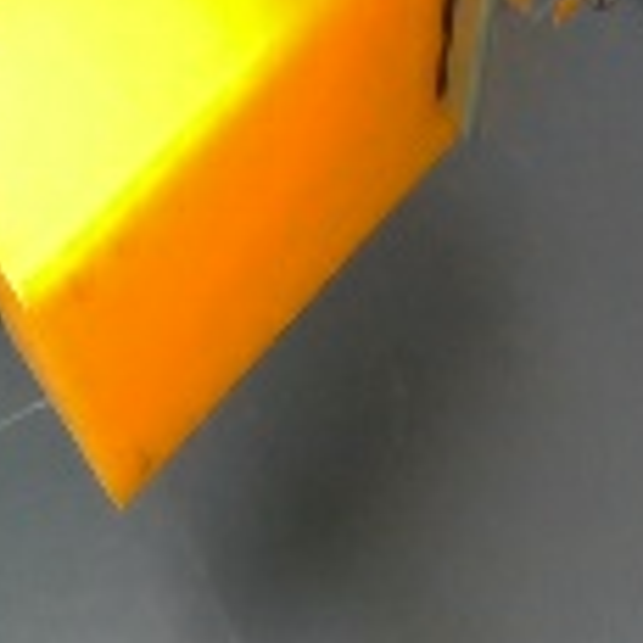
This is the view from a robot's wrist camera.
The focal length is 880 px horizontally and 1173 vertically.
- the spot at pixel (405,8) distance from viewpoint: 12.2 centimeters
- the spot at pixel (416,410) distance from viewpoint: 29.0 centimeters
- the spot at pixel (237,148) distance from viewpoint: 10.9 centimeters
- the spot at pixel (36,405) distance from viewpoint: 29.0 centimeters
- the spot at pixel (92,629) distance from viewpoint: 26.6 centimeters
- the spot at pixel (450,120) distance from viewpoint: 13.9 centimeters
